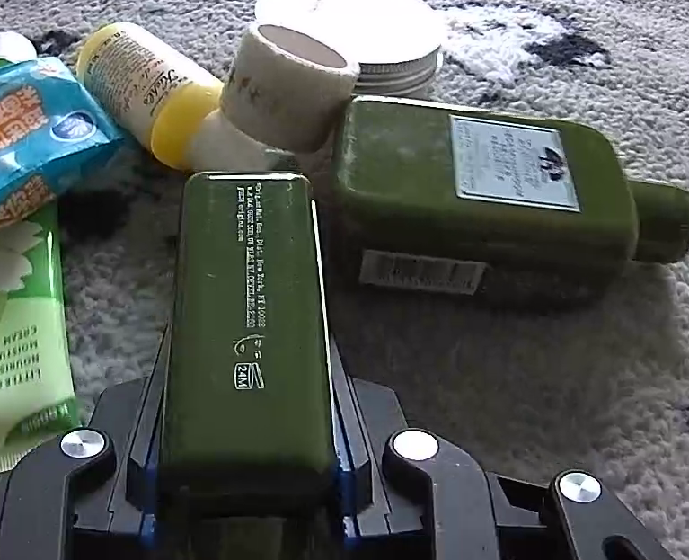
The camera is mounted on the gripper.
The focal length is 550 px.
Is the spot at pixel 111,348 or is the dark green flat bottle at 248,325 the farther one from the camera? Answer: The spot at pixel 111,348
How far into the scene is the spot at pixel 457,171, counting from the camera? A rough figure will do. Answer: Approximately 129 millimetres
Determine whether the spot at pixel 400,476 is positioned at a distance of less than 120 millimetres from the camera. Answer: Yes
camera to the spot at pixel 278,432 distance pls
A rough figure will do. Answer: Approximately 77 millimetres
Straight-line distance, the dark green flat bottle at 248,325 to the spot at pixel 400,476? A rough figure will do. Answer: Approximately 34 millimetres
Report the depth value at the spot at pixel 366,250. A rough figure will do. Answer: Approximately 128 millimetres
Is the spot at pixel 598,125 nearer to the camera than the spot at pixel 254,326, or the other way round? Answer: The spot at pixel 254,326
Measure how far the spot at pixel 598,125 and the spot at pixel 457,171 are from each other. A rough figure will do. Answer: Approximately 106 millimetres
